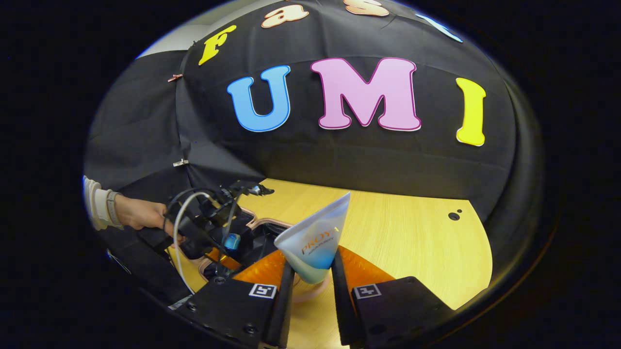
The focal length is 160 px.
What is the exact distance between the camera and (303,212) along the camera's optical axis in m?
0.604

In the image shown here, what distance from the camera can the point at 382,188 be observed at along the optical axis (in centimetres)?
64.7

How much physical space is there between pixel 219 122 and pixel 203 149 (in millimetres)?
201

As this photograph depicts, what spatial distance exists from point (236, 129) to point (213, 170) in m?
0.319

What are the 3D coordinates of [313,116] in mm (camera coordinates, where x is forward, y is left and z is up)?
(565, -6, 274)

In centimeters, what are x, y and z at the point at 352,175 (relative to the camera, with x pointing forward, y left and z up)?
(66.8, -18.0, 1.2)

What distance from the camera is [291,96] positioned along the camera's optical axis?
538mm

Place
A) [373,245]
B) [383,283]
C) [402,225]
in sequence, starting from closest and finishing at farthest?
[383,283]
[373,245]
[402,225]

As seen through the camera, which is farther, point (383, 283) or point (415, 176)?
point (415, 176)

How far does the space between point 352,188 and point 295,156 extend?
12.57 inches

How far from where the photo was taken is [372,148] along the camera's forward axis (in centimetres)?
55.6

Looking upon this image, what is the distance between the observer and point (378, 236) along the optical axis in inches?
16.96

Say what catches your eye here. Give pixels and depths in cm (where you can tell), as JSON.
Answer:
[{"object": "white-to-blue tube", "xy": [318, 240], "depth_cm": 9.6}, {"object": "light wooden table", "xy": [407, 242], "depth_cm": 37.8}, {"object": "blue bottle", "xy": [232, 241]}, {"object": "suitcase", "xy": [264, 228], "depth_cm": 43.8}]

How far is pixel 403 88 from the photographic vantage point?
0.375 metres

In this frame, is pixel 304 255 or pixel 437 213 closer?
pixel 304 255

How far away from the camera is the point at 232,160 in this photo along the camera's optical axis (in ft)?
2.874

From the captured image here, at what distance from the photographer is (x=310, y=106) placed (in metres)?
0.543

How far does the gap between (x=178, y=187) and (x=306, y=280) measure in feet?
2.940
